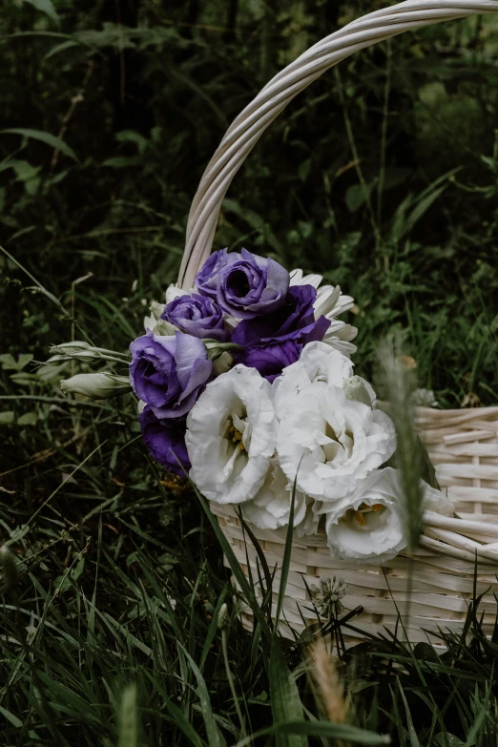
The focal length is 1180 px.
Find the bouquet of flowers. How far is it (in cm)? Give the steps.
Location: (270, 404)
Endpoints: (167, 292), (399, 549)
Apparent size = √((399 - 167)² + (549 - 292)²) = 346 px
True size ≈ 18.1 cm
Depth = focal length × true size / apparent size = 1180 × 18.1 / 346 = 61.7 cm
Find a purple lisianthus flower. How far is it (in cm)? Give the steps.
Location: (280, 333)
Endpoints: (236, 363), (316, 297)
Apparent size = √((316 - 236)² + (363 - 297)²) = 104 px
True size ≈ 5.7 cm
Depth = focal length × true size / apparent size = 1180 × 5.7 / 104 = 64.7 cm
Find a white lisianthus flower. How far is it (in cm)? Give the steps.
Location: (232, 436)
Endpoints: (222, 503), (241, 365)
Apparent size = √((241 - 222)² + (503 - 365)²) = 139 px
True size ≈ 7.2 cm
Depth = focal length × true size / apparent size = 1180 × 7.2 / 139 = 61.1 cm
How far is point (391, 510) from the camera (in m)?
0.58
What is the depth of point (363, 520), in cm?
59.3
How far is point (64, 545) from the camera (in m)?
0.76
